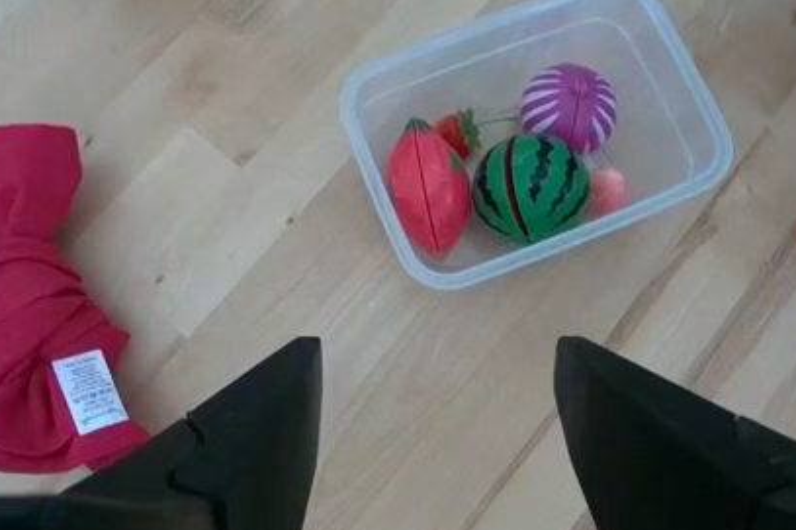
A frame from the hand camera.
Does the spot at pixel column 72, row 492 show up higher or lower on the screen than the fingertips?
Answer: lower
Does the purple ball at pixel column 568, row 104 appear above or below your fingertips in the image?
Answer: above
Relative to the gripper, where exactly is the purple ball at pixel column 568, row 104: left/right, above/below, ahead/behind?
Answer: 0.090 m to the right, 0.017 m up, 0.265 m forward
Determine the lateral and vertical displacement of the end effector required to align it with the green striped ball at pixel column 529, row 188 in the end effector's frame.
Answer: 0.062 m to the right, 0.021 m down
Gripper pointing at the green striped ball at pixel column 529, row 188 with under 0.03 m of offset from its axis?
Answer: no
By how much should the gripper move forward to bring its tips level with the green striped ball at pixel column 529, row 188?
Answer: 0.222 m
